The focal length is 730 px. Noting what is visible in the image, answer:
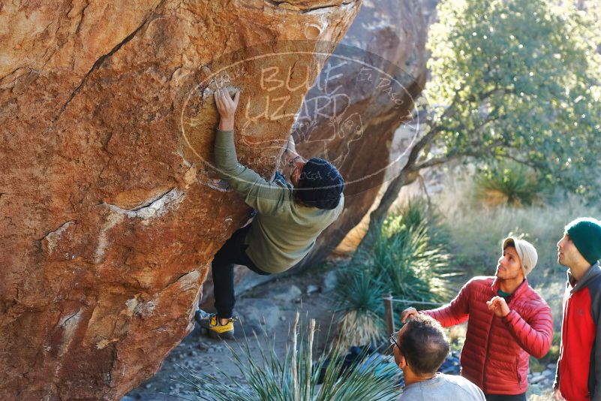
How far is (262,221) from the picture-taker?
3.90 metres

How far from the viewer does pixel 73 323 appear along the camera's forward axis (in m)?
4.08

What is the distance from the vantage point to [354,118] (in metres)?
6.55

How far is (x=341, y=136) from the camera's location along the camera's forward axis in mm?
5953

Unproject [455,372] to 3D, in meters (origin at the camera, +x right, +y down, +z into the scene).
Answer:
(1.17, 1.30, 5.52)

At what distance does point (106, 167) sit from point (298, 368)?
167 centimetres

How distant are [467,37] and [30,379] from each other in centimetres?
622

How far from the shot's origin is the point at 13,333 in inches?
154

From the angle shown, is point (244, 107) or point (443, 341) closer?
point (443, 341)

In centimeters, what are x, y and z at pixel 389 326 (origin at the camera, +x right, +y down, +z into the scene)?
(73, 103, 600)

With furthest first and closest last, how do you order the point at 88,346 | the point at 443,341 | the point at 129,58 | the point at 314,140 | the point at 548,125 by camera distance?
the point at 548,125 > the point at 314,140 > the point at 88,346 > the point at 129,58 > the point at 443,341

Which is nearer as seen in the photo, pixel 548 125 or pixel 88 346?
pixel 88 346

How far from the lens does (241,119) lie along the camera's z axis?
366cm

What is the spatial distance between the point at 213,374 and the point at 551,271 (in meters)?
5.42

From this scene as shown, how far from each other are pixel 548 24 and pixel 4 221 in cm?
671

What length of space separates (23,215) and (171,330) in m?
1.36

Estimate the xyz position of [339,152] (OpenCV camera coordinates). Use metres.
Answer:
(0.35, -0.43, 6.50)

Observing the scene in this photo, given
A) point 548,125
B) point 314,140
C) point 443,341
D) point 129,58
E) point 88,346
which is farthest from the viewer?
point 548,125

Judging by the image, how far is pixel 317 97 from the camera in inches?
197

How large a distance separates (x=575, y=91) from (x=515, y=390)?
5.39 metres

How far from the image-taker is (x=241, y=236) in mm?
4219

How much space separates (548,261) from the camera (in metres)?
9.98

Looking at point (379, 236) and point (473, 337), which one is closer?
point (473, 337)
